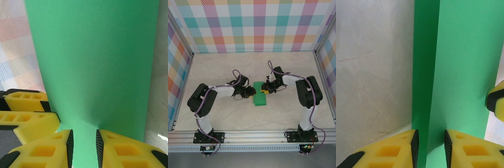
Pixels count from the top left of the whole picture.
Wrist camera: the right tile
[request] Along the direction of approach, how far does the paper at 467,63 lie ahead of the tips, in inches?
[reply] 0.9 inches.
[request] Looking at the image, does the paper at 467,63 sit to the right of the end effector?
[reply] Yes.
